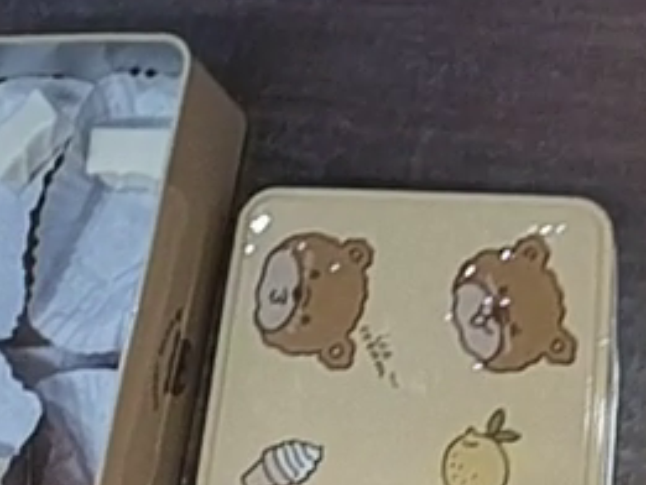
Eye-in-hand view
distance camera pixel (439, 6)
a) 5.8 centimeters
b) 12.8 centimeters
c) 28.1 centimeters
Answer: c
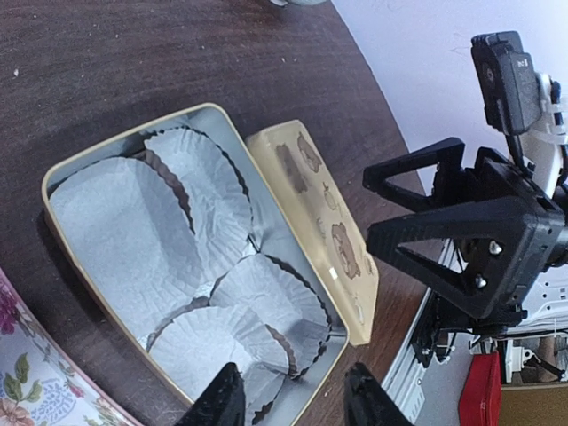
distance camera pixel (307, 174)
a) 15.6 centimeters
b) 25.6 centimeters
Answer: b
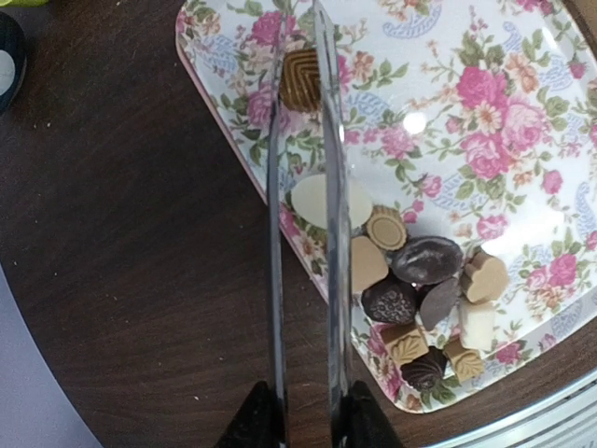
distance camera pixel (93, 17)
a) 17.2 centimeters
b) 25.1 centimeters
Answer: a
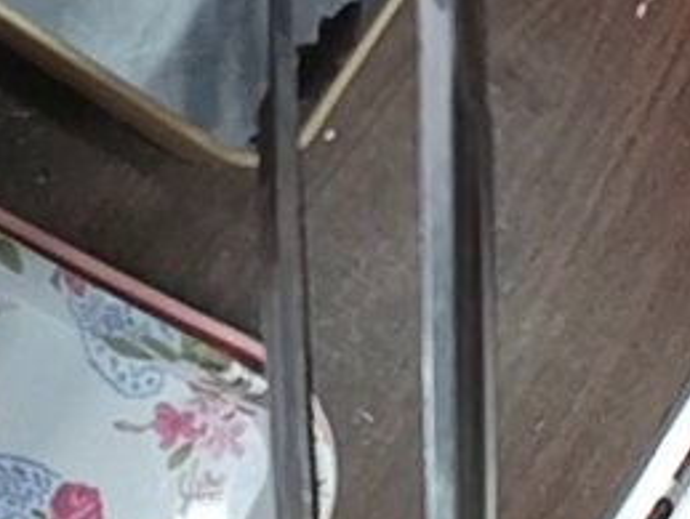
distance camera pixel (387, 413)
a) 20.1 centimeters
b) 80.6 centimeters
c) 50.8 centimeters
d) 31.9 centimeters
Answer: a
